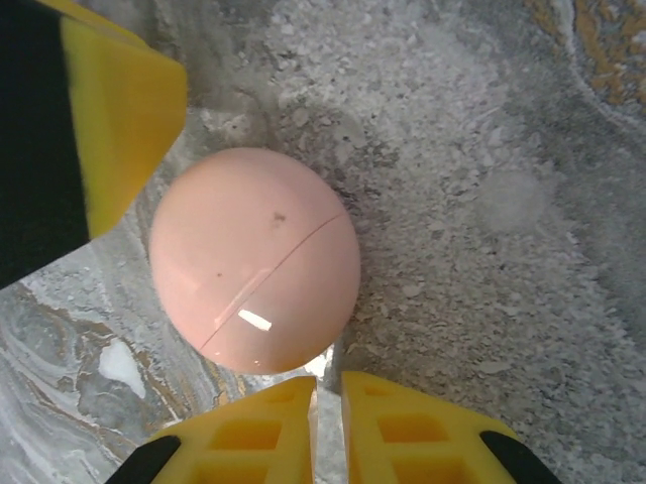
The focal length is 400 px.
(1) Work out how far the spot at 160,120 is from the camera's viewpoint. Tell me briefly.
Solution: Around 77mm.
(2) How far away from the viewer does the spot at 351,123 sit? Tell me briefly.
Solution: Estimated at 85mm.
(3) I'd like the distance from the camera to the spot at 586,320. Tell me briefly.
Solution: About 73mm.
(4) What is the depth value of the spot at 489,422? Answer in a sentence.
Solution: It's roughly 66mm from the lens.
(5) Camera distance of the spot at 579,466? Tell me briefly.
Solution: 79mm or so.
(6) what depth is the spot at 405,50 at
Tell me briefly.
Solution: Estimated at 78mm.
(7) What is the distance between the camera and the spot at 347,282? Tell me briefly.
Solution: 79mm.
